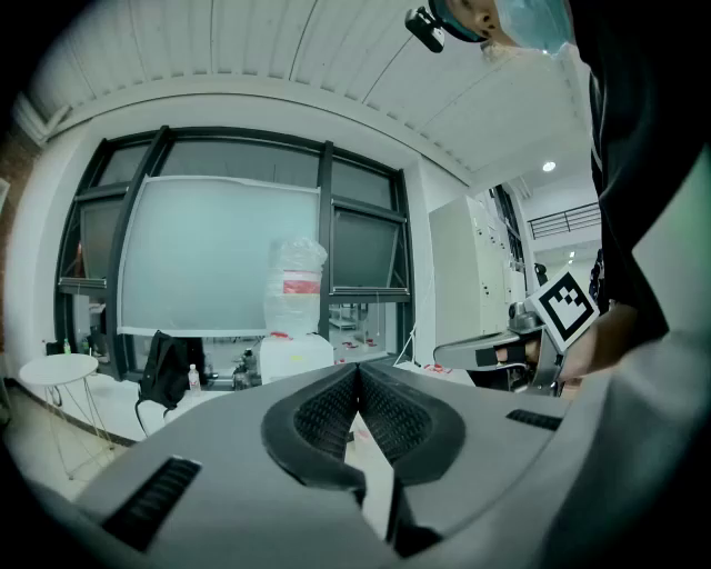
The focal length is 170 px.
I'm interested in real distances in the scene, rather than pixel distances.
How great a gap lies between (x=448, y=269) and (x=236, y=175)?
7.201 feet

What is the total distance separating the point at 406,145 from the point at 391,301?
194.2 centimetres

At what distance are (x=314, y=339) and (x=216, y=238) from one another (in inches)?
45.24

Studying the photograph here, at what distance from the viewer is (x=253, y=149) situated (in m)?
1.28

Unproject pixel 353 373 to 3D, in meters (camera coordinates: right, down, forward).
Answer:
(-0.001, 0.056, 0.096)

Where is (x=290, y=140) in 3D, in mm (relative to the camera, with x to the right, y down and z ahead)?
(-688, -1531, 1414)

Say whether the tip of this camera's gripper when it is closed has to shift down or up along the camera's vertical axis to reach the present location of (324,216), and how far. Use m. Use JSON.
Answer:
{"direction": "up", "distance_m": 0.662}

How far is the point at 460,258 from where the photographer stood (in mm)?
1375

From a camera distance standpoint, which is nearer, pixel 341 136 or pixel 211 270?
pixel 211 270

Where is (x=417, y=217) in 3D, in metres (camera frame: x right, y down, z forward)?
(0.734, -0.779, 1.837)

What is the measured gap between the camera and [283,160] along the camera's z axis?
4.707 ft

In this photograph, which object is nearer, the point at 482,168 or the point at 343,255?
the point at 343,255

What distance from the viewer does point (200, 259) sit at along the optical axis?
1.03 meters

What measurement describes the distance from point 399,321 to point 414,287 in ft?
1.58

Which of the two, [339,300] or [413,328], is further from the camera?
[413,328]

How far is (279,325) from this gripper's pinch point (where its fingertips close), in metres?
0.71

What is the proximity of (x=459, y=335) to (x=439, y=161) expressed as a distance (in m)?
2.31

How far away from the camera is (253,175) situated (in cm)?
128.5

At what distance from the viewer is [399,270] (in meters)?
1.99

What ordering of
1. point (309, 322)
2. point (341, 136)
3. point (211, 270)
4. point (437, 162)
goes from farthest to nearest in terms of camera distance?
point (437, 162)
point (341, 136)
point (211, 270)
point (309, 322)

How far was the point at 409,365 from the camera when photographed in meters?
1.68

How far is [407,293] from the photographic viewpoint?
187.8 centimetres

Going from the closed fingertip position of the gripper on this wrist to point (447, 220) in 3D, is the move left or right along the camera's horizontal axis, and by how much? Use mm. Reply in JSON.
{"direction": "right", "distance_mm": 907}

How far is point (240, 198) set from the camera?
1192 mm

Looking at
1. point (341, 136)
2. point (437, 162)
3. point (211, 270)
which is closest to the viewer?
point (211, 270)

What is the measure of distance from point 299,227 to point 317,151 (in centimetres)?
100.2

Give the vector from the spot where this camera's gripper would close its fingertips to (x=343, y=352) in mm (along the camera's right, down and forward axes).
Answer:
(-145, 818, 1893)
